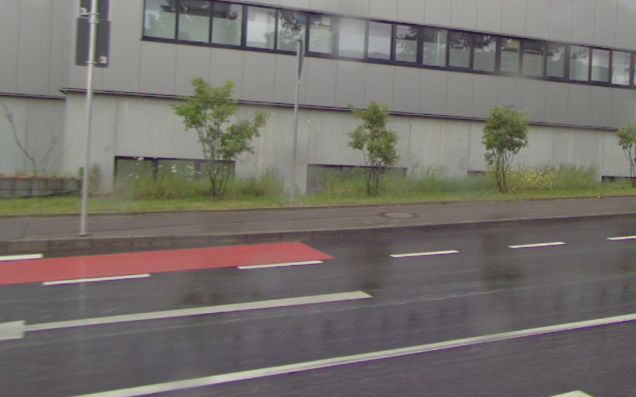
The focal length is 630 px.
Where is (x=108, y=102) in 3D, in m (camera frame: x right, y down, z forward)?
(-6.02, -2.68, 18.53)

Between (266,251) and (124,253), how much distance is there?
1.80 metres

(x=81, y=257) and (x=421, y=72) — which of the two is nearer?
(x=81, y=257)

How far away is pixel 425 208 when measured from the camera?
11.5 m

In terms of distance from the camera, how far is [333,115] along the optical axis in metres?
20.4

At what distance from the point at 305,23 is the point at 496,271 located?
963 centimetres

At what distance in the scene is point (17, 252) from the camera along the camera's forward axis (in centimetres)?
806

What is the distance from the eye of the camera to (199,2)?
2018 centimetres

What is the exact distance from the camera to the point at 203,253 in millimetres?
8054

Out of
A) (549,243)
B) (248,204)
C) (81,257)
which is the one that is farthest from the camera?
(248,204)

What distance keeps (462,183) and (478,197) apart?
415 cm

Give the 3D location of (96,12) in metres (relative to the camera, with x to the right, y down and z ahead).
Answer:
(-3.01, -2.44, 8.62)

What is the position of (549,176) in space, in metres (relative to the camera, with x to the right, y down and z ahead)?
(6.80, -0.62, 17.99)

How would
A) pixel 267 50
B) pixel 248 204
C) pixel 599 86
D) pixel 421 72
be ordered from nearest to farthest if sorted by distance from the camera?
pixel 248 204 → pixel 267 50 → pixel 421 72 → pixel 599 86

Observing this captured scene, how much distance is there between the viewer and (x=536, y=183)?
17.6 meters

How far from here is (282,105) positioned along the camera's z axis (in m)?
19.9

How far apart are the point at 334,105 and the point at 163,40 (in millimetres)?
5613

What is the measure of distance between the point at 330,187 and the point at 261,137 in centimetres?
471

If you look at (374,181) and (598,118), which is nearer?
(374,181)

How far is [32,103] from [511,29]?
56.2 feet

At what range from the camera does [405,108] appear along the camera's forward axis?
20.9 meters

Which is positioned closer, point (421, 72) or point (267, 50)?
point (267, 50)

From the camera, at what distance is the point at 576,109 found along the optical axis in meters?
22.7
